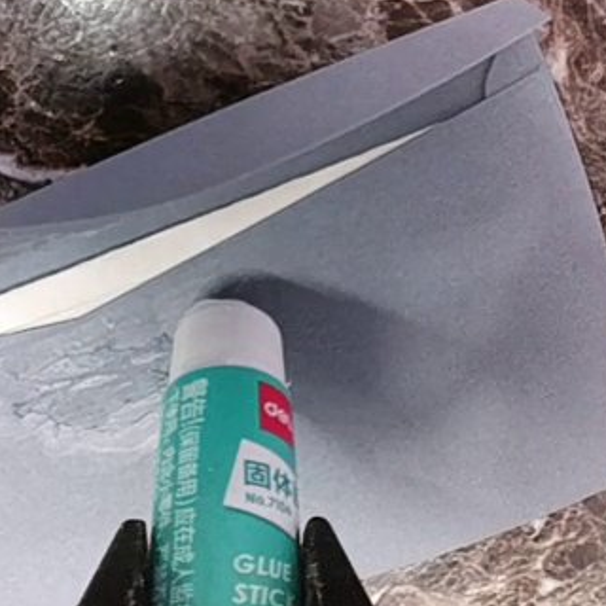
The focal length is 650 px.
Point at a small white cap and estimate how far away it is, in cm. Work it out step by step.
Position in the image: (220, 334)
Endpoints: (175, 340), (281, 340)
Size in the image = 281 − 175 = 106 px
Actual size ≈ 2.0 cm
Distance = focal length × actual size / size in the image = 650 × 2.0 / 106 = 12.3 cm
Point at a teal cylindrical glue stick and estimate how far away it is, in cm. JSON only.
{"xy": [228, 576], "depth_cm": 7.6}
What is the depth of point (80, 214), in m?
0.131
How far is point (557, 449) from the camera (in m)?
0.123
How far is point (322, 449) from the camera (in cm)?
13.0
